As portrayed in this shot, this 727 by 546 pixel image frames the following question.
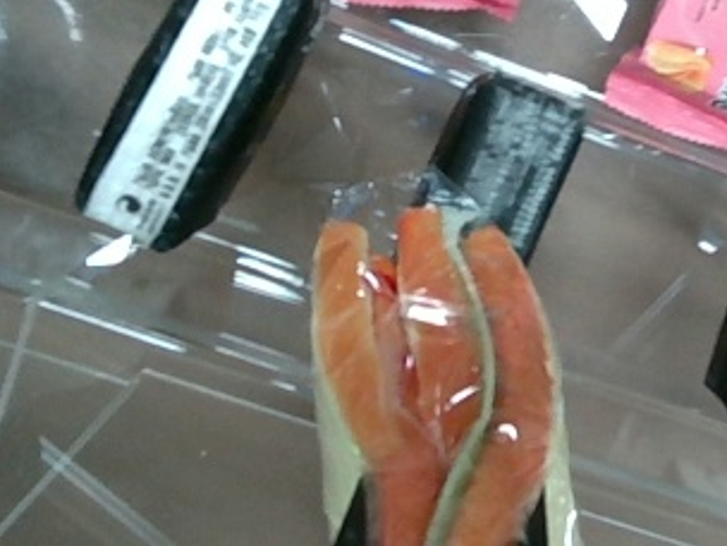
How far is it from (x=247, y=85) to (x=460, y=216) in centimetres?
7.0

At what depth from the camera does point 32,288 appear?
0.767 feet

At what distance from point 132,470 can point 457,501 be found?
278 millimetres

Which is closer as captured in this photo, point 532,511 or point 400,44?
point 532,511

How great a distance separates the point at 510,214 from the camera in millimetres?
215

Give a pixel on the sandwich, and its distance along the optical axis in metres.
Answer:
(436, 441), 0.142 metres

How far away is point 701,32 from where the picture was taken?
276mm

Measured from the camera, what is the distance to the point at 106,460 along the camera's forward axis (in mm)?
387

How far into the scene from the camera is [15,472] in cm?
38.6

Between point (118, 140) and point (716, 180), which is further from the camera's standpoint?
point (716, 180)

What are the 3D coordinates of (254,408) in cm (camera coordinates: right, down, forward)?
(-4.1, 5.3, 37.9)

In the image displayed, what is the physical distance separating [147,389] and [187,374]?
1.6 cm

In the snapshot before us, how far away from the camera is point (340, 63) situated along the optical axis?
1.124 ft

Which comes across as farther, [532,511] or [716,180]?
[716,180]

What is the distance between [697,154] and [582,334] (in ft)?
0.28

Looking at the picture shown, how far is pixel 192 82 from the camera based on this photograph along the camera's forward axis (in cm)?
21.4

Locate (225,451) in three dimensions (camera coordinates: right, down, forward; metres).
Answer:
(-0.053, 0.070, 0.383)

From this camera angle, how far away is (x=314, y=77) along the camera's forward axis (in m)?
0.34
